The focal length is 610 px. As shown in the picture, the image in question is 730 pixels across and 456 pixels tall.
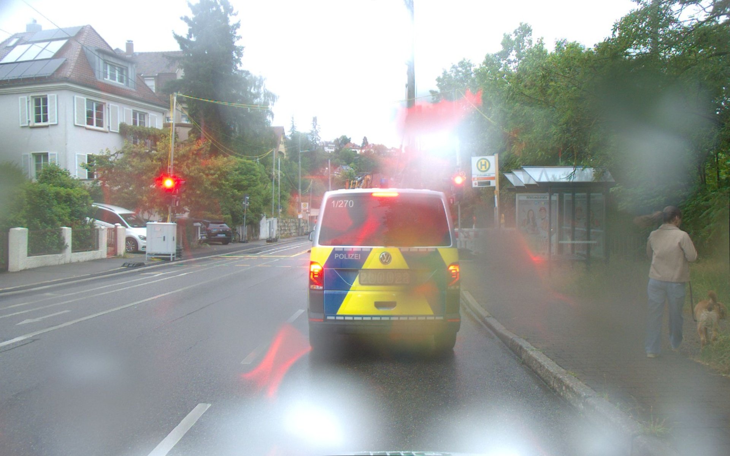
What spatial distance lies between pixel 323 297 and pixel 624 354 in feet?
11.0

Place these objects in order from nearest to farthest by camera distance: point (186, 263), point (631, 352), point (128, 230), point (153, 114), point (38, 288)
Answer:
point (631, 352) < point (38, 288) < point (186, 263) < point (128, 230) < point (153, 114)

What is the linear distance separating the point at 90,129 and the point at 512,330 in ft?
108

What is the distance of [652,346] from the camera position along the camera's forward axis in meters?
6.62

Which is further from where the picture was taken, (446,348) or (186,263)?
(186,263)

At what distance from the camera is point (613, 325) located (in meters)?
8.68

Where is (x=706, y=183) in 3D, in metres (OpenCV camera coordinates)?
(9.91, -1.14, 18.10)

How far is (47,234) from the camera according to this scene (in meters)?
18.8

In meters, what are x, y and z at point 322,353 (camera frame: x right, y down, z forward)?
(-0.55, 1.40, 6.95)

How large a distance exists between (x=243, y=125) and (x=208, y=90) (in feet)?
25.6

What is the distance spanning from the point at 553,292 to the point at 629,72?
14.8 feet

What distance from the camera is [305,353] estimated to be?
7028 mm

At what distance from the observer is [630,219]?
22.0m

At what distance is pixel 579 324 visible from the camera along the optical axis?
8932 millimetres

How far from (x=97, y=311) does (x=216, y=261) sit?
43.0 ft

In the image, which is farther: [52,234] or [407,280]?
[52,234]

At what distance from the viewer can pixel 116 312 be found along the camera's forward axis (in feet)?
33.6

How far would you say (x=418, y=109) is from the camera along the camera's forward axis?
57917mm

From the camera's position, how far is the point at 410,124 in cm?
5820

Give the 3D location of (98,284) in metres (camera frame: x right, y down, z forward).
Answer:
(-6.65, 1.40, 14.98)

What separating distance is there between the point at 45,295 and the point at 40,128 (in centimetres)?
2485

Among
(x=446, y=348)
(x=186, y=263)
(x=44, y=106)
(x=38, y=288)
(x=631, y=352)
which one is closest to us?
(x=631, y=352)
